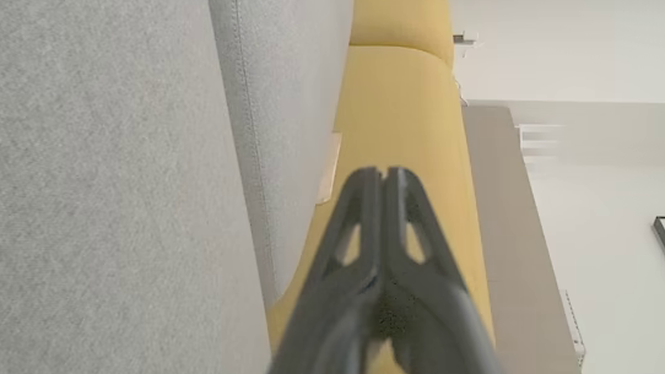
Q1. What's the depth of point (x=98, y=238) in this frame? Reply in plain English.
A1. In this image, the depth of point (x=98, y=238) is roughly 0.25 meters.

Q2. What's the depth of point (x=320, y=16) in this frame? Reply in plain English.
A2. In this image, the depth of point (x=320, y=16) is roughly 0.94 meters.

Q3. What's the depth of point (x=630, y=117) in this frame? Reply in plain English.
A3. In this image, the depth of point (x=630, y=117) is roughly 2.07 meters.

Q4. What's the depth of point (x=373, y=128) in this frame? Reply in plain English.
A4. In this image, the depth of point (x=373, y=128) is roughly 1.40 meters.

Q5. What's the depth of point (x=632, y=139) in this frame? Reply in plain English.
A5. In this image, the depth of point (x=632, y=139) is roughly 2.12 meters.

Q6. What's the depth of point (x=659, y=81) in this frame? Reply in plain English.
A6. In this image, the depth of point (x=659, y=81) is roughly 2.17 meters.

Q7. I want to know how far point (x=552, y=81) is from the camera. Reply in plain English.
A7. In camera coordinates, point (x=552, y=81) has a depth of 2.20 meters.

